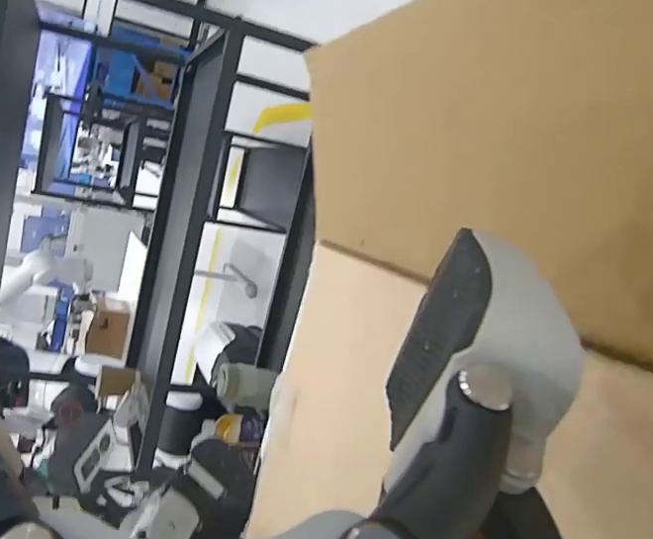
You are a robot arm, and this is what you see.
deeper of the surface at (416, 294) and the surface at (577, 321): the surface at (416, 294)
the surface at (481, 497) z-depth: 7.3 cm
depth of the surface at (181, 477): 43.3 cm
